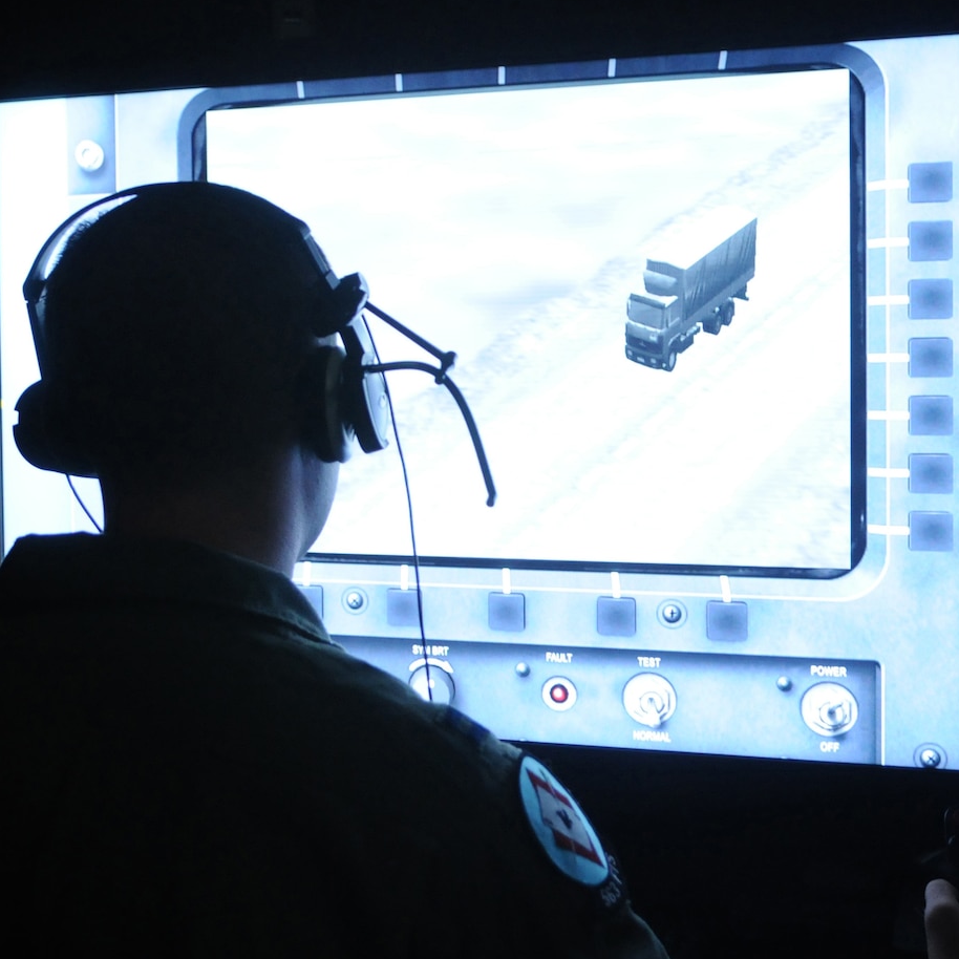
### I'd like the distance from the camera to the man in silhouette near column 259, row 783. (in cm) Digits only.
89.7

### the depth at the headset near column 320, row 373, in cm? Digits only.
111.9

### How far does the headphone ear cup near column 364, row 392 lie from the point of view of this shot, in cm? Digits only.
116.1

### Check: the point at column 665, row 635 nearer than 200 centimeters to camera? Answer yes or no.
Yes

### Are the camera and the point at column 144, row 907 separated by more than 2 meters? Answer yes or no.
No

